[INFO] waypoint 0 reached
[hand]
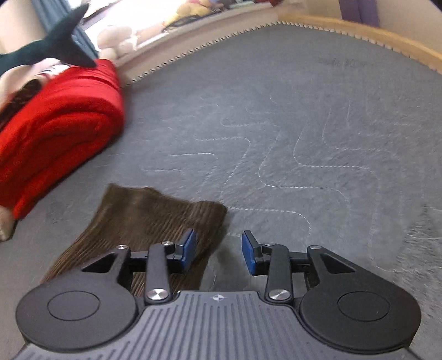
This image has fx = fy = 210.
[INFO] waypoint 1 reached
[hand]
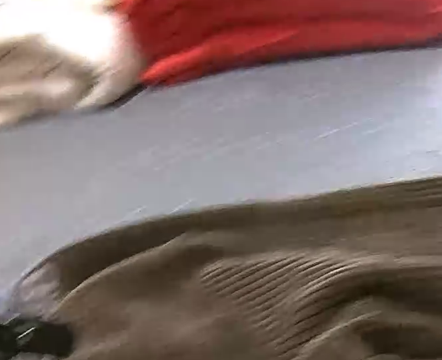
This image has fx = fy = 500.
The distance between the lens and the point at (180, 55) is 993 mm.
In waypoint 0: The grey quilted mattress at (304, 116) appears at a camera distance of 310 mm.
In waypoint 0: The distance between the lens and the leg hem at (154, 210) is 233 mm.
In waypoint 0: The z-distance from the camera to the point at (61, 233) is 366 mm.
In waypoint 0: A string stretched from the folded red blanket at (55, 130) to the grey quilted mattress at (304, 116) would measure 579 mm.
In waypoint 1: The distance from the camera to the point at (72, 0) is 1039 mm.
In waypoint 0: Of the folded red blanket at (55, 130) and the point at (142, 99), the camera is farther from the point at (142, 99).
